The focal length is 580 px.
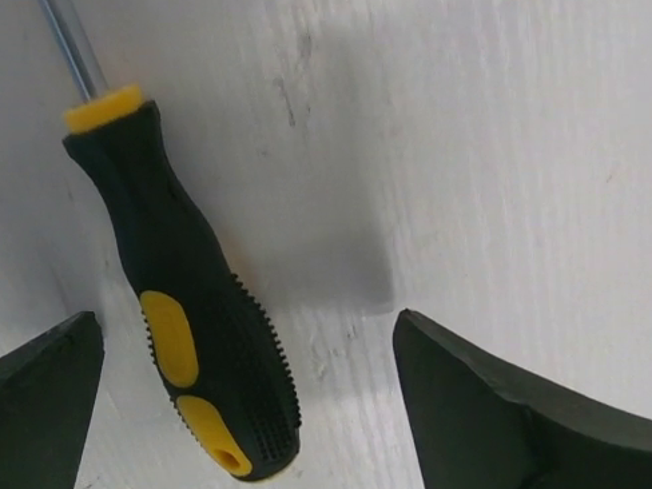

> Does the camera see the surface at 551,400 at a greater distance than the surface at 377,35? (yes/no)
no
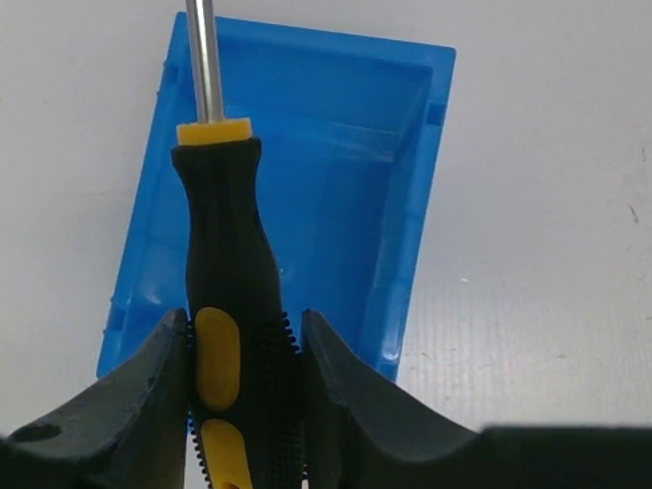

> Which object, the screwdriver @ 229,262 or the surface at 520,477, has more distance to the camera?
Between the screwdriver @ 229,262 and the surface at 520,477, the more distant from the lens is the screwdriver @ 229,262.
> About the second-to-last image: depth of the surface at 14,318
The depth at the surface at 14,318 is 14.0 cm.
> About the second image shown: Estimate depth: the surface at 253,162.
From the lens, the surface at 253,162 is about 12.6 cm away.
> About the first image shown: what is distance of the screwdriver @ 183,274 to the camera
The camera sees the screwdriver @ 183,274 at a depth of 12.1 cm.
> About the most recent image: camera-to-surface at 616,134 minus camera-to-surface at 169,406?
From the camera, the surface at 616,134 is more distant than the surface at 169,406 by 33.5 cm.
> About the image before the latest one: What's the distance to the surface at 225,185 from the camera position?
The distance from the camera to the surface at 225,185 is 13.7 cm.
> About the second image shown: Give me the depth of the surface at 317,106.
By my estimate, the surface at 317,106 is 38.2 cm from the camera.
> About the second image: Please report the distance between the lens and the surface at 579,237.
Relative to the camera, the surface at 579,237 sits at a depth of 40.9 cm.
